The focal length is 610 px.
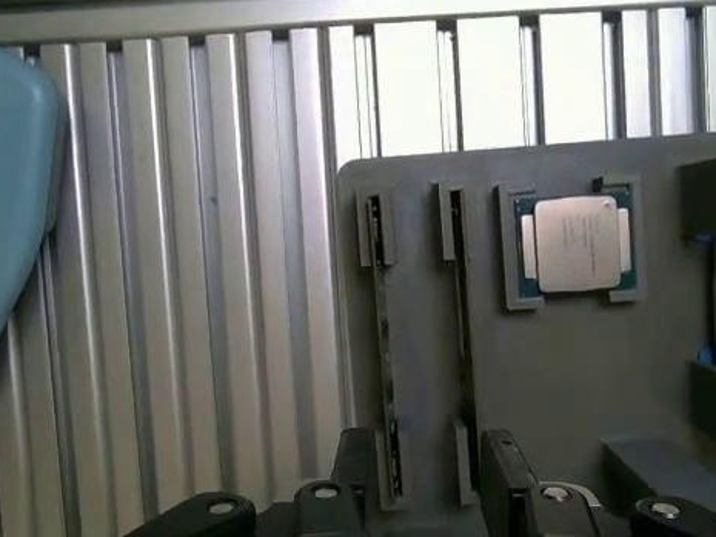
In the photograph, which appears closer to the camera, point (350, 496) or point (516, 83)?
point (350, 496)

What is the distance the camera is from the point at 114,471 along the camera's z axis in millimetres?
304

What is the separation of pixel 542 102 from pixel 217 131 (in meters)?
0.16

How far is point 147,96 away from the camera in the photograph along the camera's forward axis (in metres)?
0.30

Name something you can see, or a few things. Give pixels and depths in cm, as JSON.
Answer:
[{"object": "silver processor chip", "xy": [575, 245], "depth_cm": 27.1}, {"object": "slatted table", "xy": [224, 206], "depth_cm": 29.9}, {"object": "grey holder tray", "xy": [610, 405], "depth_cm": 28.6}]

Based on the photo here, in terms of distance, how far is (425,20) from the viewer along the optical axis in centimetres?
29.4

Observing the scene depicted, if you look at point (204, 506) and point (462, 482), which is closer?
point (204, 506)

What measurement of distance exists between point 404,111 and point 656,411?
0.622 feet

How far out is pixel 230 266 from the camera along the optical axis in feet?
0.98

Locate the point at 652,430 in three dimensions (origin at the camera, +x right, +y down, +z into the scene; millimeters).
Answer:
(142, 78, 286)

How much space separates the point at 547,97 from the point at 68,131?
234mm

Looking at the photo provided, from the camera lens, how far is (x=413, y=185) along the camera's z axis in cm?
28.8

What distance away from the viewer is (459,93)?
293mm

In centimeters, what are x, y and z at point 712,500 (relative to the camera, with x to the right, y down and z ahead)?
(12.8, 8.4, 21.3)

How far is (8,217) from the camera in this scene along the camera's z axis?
0.27 m

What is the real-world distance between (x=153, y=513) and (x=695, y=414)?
270 mm

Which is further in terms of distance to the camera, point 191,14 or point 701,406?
point 191,14

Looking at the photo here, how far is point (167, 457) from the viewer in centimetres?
30.3
